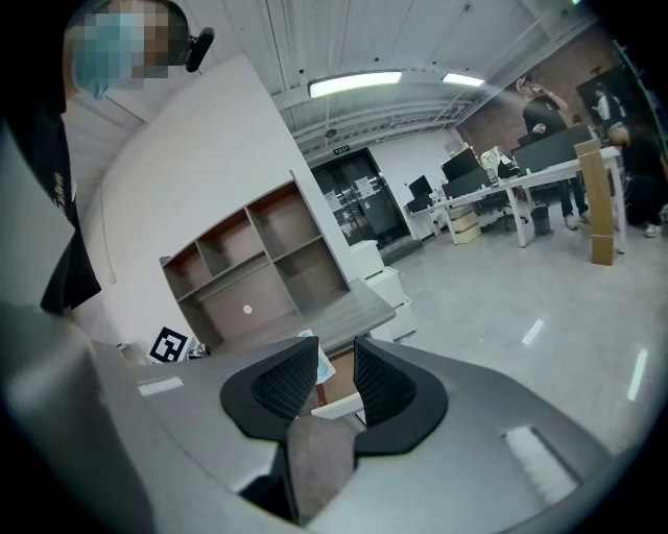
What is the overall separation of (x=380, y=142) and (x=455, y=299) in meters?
3.880

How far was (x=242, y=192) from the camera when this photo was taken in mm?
730

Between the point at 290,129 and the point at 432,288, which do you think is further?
the point at 290,129

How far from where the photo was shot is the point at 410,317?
113.7cm

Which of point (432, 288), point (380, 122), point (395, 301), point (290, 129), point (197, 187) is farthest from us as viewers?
point (380, 122)

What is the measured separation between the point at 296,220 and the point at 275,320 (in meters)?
0.525

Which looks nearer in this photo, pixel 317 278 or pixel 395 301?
pixel 317 278

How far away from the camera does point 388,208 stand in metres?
3.485

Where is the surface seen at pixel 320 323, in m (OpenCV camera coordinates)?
(-0.051, 0.211, 0.509)

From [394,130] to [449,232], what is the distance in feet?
8.771

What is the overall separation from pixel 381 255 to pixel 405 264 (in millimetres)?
732

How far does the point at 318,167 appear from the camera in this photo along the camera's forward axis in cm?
338.1

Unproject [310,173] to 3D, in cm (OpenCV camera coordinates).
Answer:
(-13.3, -45.7, 75.5)

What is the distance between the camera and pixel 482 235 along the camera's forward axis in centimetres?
202.9

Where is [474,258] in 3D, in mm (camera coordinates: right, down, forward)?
(1754, -40, 1627)

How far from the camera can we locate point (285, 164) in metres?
0.738

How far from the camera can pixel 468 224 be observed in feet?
6.889

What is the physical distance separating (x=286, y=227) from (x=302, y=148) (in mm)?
2801

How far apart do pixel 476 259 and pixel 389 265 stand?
64.88 inches

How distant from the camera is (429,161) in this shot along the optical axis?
10.856 feet

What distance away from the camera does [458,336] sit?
0.862 meters

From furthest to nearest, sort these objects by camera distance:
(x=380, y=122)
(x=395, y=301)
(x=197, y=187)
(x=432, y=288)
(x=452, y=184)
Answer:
(x=380, y=122)
(x=452, y=184)
(x=432, y=288)
(x=395, y=301)
(x=197, y=187)
